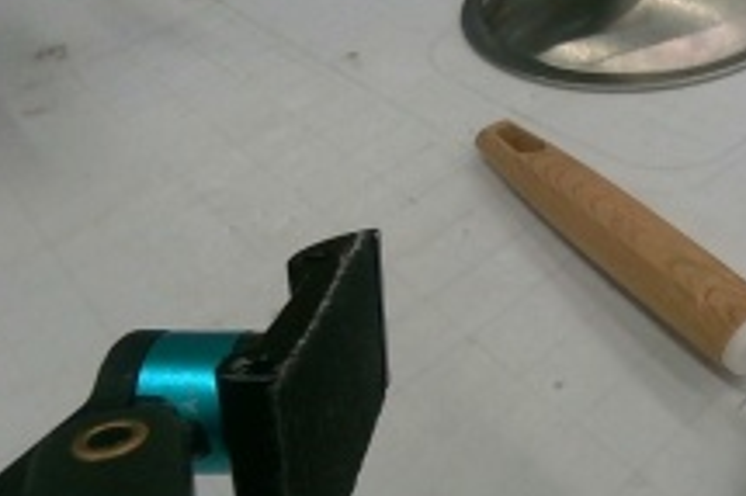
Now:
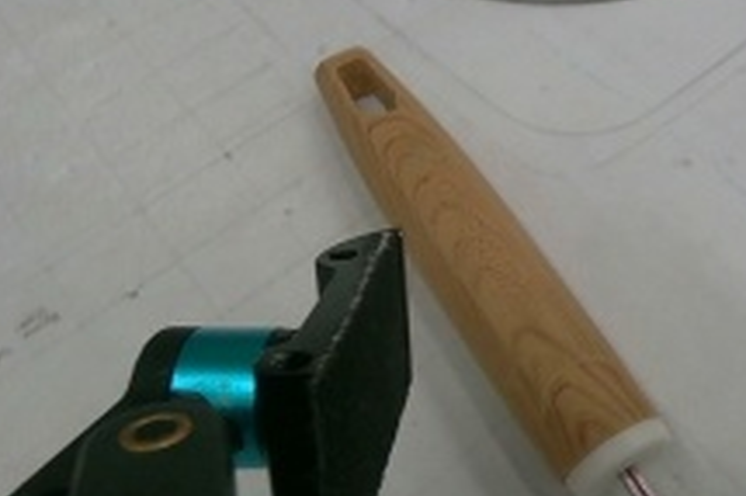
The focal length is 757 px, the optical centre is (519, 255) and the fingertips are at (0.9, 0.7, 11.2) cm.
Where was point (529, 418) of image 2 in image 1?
[689, 317]
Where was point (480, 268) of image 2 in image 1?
[634, 230]
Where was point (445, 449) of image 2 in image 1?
[616, 366]
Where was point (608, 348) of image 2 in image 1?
[736, 270]
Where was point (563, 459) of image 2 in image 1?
[721, 337]
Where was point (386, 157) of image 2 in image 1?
[547, 177]
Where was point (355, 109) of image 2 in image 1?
[515, 152]
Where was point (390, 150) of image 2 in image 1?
[549, 172]
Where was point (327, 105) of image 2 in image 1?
[486, 161]
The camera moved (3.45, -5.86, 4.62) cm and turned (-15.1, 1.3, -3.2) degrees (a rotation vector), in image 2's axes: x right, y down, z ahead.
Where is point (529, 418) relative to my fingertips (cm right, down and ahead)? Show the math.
Same point in image 1: (689, 317)
Lens distortion: small
With the camera's turn undone = (689, 317) rotated by (15.1, -1.3, 3.2) degrees = (675, 125)
Parallax in y = 125 - 418 = -293 px
Pixels from centre = 125 - 255 = -130 px
Depth = (focal length * move down - pixels from centre * move ahead) / parallax = (757 * (-5.86) - (-130) * 4.62) / (-293) = (-4436.02 - (-600.6)) / (-293) = -3835.42 / (-293) = 13.1 cm
Right of the camera = (x - centre x) * depth / focal length = (529 - 519) * 13.1 / 757 = 0.2 cm
Down from the camera = (y - centre y) * depth / focal length = (418 - 255) * 13.1 / 757 = 2.8 cm
From the fingertips = (right, down, depth) - fingertips = (0.2, 2.8, 13.1) - (0.9, 0.7, 11.2) = (-0.7, 2.1, 1.9) cm
Between the fingers? no
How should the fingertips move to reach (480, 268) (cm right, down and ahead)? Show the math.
Same point in image 1: (634, 230)
Lens distortion: small
With the camera's turn undone = (634, 230) rotated by (15.1, -1.3, 3.2) degrees = (628, 31)
Parallax in y = 31 - 268 = -237 px
Pixels from centre = 31 - 255 = -224 px
Depth = (focal length * move down - pixels from centre * move ahead) / parallax = (757 * (-5.86) - (-224) * 4.62) / (-237) = (-4436.02 - (-1034.88)) / (-237) = -3401.14 / (-237) = 14.4 cm
Right of the camera = (x - centre x) * depth / focal length = (480 - 519) * 14.4 / 757 = -0.7 cm
Down from the camera = (y - centre y) * depth / focal length = (268 - 255) * 14.4 / 757 = 0.2 cm
From the fingertips = (right, down, depth) - fingertips = (-0.7, 0.2, 14.4) - (0.9, 0.7, 11.2) = (-1.6, -0.5, 3.2) cm
Between the fingers? no
